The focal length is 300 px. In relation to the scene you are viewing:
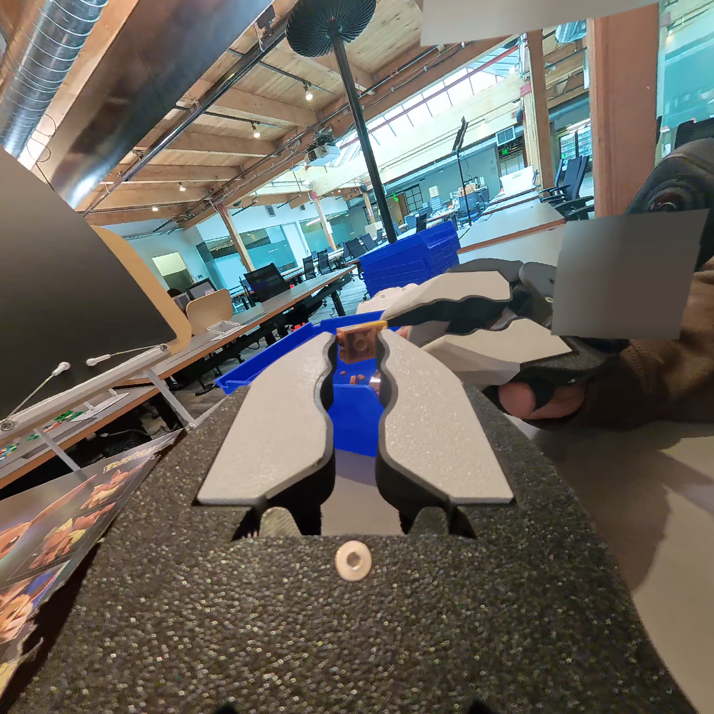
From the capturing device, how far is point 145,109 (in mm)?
2481

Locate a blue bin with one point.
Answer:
(278, 355)

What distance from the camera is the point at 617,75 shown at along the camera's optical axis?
1.159 metres

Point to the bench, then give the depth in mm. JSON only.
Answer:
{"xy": [603, 487], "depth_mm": 217}

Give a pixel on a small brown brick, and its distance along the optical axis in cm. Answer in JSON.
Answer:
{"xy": [357, 344], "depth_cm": 14.2}

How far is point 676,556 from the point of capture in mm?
170

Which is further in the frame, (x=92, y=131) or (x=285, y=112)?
(x=285, y=112)

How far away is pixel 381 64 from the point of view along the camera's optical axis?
15.805ft

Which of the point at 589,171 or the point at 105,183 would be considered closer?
the point at 589,171

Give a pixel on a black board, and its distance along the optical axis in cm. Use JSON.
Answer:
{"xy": [70, 289], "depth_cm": 42.6}

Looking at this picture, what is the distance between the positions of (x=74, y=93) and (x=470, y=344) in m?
4.039

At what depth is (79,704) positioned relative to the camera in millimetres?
37

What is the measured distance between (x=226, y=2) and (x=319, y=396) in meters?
2.905

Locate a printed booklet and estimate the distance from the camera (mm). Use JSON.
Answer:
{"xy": [58, 513], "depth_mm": 287}

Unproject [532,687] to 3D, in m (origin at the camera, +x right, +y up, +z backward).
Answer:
(0.022, -0.042, -0.038)

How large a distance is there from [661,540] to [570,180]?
481.1cm

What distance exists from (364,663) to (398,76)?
268.77 inches

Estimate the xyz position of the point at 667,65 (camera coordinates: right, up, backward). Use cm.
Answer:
(347.3, 326.1, -334.9)

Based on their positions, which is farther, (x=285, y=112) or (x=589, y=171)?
(x=285, y=112)

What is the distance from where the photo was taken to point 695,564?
164 mm

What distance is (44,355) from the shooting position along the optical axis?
38.2cm

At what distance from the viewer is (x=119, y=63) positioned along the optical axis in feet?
7.622
